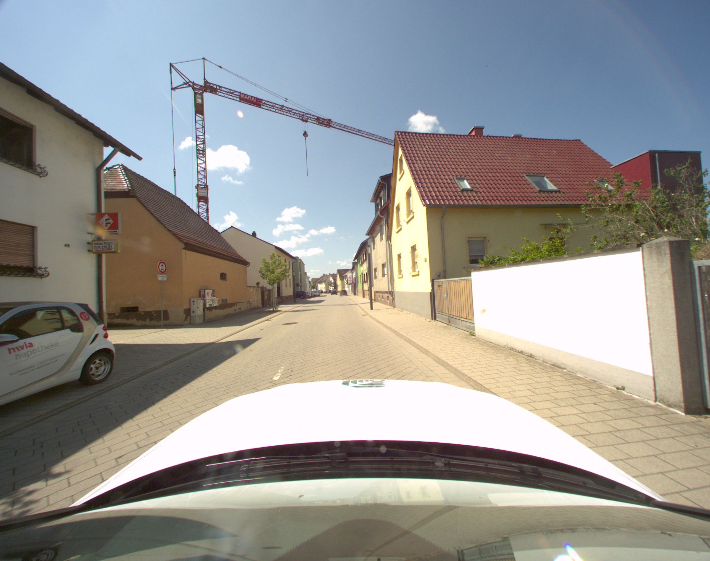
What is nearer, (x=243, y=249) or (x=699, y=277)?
(x=699, y=277)

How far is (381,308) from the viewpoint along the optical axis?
19270mm

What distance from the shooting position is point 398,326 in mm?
10174

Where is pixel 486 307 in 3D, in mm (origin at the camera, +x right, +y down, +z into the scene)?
(3176, 713, 6647)

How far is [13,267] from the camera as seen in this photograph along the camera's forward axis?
665cm

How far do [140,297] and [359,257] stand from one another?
34437 mm

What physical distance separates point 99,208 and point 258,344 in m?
7.25

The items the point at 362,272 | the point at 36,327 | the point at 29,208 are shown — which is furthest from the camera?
the point at 362,272

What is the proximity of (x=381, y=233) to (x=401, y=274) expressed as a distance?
20.7ft

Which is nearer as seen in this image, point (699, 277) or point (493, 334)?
point (699, 277)

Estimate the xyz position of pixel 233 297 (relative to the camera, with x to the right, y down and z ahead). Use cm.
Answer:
(-964, 141, 2018)

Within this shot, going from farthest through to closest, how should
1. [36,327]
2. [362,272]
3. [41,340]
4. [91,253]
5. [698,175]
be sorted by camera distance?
1. [362,272]
2. [91,253]
3. [698,175]
4. [36,327]
5. [41,340]

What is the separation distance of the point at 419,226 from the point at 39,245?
12665 mm

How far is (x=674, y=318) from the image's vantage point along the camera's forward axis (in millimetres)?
2898

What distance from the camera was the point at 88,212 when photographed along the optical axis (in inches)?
341

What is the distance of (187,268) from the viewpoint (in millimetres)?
14203

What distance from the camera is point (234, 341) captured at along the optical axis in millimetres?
8766

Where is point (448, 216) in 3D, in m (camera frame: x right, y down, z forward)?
(3.88, -2.71, 11.61)

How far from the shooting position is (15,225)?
677 cm

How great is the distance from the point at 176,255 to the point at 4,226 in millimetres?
7215

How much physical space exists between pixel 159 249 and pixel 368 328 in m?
11.7

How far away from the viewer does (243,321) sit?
48.9ft

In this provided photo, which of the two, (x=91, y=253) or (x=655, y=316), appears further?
(x=91, y=253)
